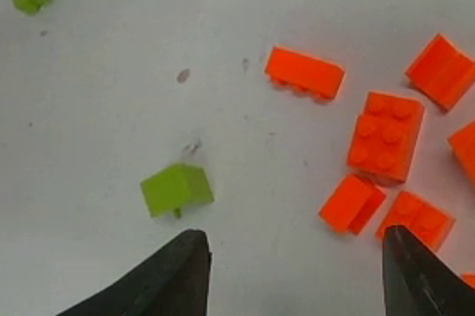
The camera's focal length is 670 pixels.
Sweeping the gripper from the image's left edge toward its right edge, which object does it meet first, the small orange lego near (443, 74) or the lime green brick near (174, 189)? the lime green brick
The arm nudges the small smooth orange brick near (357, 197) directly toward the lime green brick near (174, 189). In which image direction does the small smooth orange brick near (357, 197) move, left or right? left
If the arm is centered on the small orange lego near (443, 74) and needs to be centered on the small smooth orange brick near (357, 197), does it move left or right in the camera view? left
